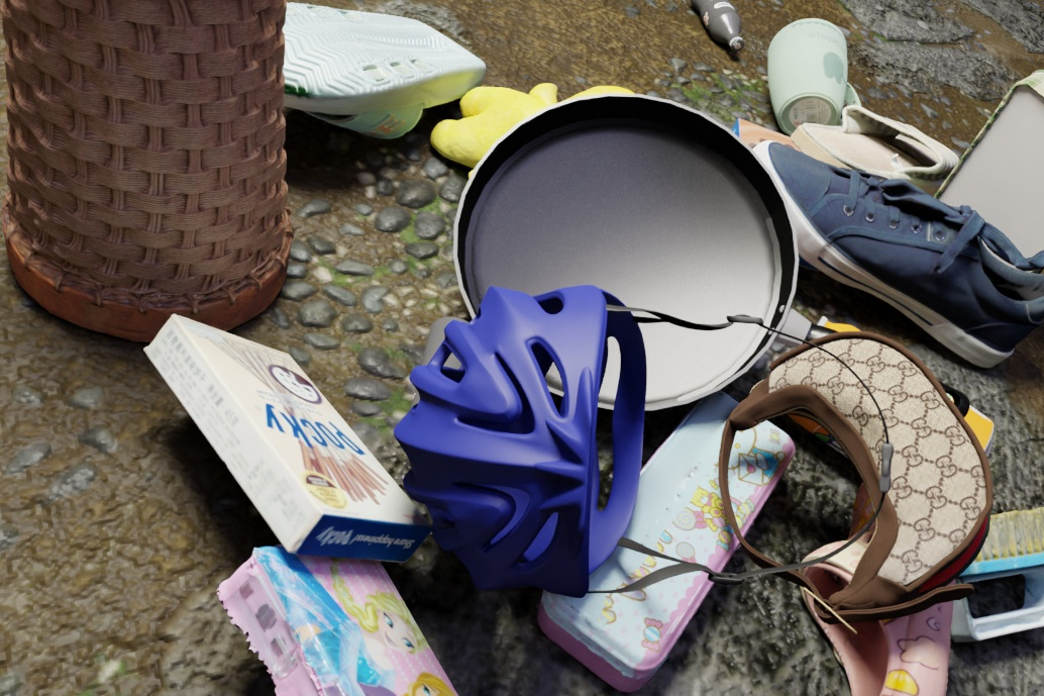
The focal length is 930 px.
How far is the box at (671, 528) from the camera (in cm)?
55.2
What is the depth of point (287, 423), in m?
0.448
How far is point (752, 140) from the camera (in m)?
0.819
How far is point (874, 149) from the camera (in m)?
0.869
